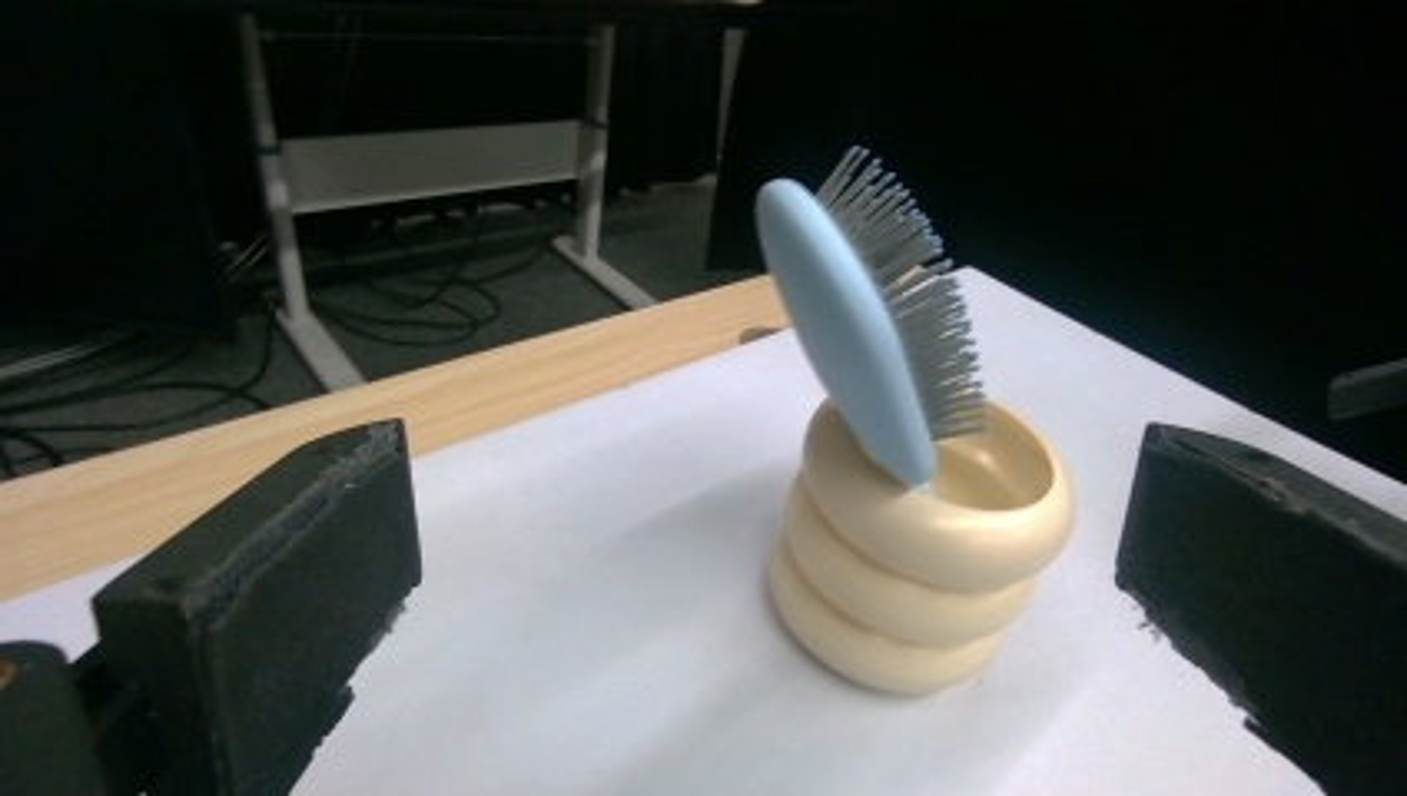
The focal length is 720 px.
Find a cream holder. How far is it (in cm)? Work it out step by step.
Pixel: (907, 568)
Edge pixels: (786, 503), (1035, 574)
Span in the image = sqrt((1035 - 786)^2 + (574 - 503)^2) = 259 px
True span: about 9.2 cm
Distance = focal length * true span / span in the image = 720 * 9.2 / 259 = 25.6 cm
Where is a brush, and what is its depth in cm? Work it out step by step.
Pixel: (851, 243)
Edge pixels: (808, 350), (958, 286)
Span in the image = sqrt((958 - 808)^2 + (350 - 286)^2) = 163 px
True span: about 4.3 cm
Distance = focal length * true span / span in the image = 720 * 4.3 / 163 = 19.0 cm
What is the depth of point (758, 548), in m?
0.344
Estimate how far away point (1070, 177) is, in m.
1.255
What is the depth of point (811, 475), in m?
0.267
